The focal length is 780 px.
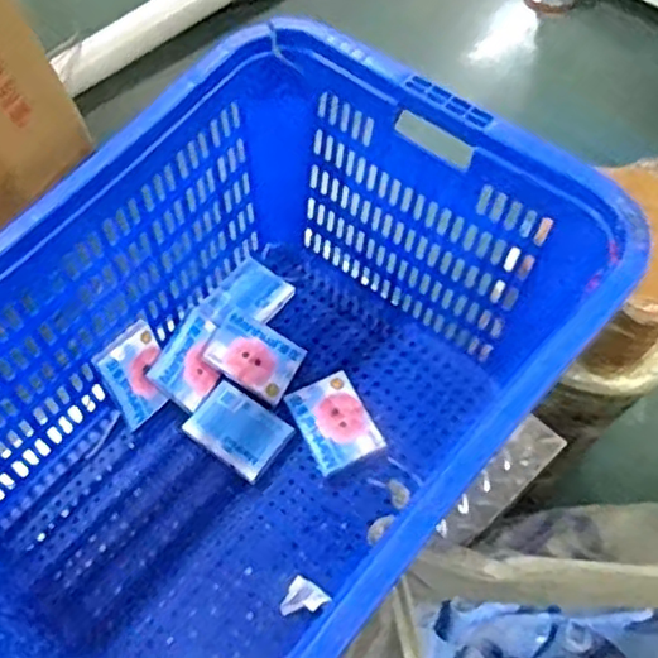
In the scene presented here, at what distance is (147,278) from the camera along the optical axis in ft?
3.301

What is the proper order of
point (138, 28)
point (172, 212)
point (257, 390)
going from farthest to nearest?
point (138, 28) > point (257, 390) > point (172, 212)

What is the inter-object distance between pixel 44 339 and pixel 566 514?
2.157ft

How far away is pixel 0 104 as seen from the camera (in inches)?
69.98

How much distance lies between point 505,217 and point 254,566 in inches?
20.79

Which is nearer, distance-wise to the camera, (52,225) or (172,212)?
(52,225)

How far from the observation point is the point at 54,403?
39.26 inches

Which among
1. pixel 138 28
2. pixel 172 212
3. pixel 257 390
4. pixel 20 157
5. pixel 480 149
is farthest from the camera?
pixel 138 28

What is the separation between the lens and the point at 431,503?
0.639m

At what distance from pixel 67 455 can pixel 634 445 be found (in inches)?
59.80

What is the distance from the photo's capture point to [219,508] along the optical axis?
1028mm

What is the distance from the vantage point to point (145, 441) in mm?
1067

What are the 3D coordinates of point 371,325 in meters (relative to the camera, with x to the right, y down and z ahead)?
(0.061, -0.006, 1.181)

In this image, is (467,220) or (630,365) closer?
(467,220)

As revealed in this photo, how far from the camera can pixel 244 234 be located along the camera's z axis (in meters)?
1.172

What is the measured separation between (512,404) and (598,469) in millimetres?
1475

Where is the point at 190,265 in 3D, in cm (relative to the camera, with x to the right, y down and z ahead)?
(-19.9, -9.0, 109.1)

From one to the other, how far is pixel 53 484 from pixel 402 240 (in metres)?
0.584

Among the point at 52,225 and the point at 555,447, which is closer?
the point at 52,225

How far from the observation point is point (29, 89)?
1.829m

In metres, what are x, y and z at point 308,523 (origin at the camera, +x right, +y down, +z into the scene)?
(-0.029, 0.252, 1.017)

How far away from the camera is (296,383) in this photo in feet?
3.668

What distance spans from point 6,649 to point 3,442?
30.0cm
